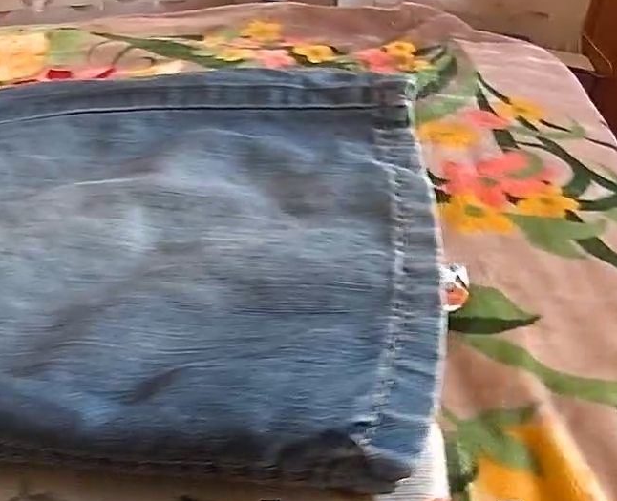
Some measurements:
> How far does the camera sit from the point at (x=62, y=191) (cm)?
22.8 cm.
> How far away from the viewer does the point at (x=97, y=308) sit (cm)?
17.6 cm.
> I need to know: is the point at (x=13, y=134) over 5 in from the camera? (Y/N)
Y.
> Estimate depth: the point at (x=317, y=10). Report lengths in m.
1.261 m.
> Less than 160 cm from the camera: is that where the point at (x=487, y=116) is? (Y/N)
Y.
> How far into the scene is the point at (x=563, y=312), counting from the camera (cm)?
58.9 cm.
